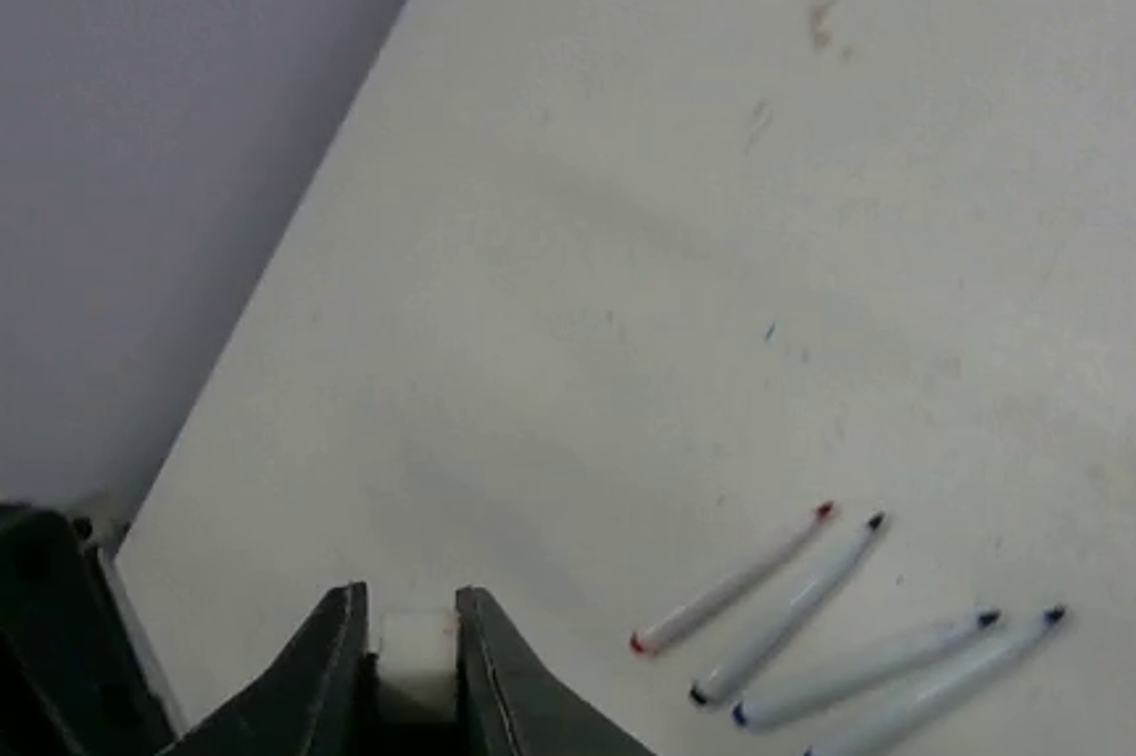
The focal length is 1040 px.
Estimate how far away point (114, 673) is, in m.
0.20
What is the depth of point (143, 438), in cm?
73.3
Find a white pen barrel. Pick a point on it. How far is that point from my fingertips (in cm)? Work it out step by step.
Where the fingertips would meet: at (411, 557), depth: about 14.9 cm
White pen barrel: at (860, 667), depth: about 31.6 cm
Ahead = object depth - fingertip depth = 31.6 - 14.9 = 16.7 cm
Right of the fingertips: about 13.6 cm
Down from the fingertips: about 5.4 cm
Straight-line distance = sqrt(ahead^2 + right^2 + down^2) = sqrt(16.7^2 + 13.6^2 + 5.4^2) = 22.2 cm
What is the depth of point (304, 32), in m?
0.65
